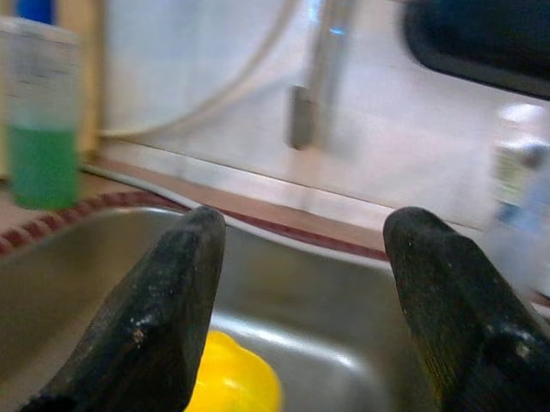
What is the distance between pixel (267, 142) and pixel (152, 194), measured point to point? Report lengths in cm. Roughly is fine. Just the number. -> 16
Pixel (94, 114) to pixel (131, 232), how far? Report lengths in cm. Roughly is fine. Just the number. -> 19
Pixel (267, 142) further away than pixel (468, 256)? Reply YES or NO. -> YES.
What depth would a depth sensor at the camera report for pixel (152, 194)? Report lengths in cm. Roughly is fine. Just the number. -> 44
